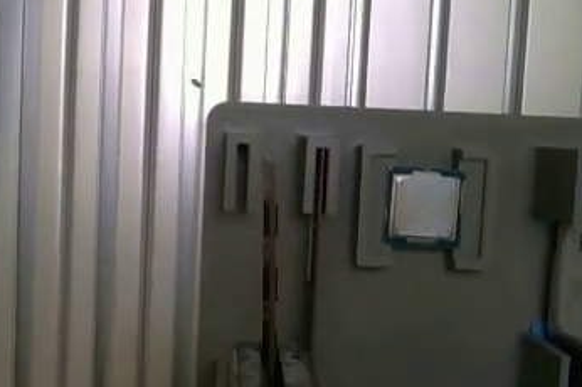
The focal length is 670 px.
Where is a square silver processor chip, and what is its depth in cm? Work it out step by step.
Location: (426, 197)
Edges: (421, 243), (427, 171)
Apparent size = sqrt((427 - 421)**2 + (243 - 171)**2) = 72 px
Physical size ~ 3.4 cm
Depth = focal length * physical size / apparent size = 670 * 3.4 / 72 = 31.6 cm
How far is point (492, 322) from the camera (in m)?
0.33
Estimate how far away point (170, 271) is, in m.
0.33
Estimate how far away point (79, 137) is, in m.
0.33
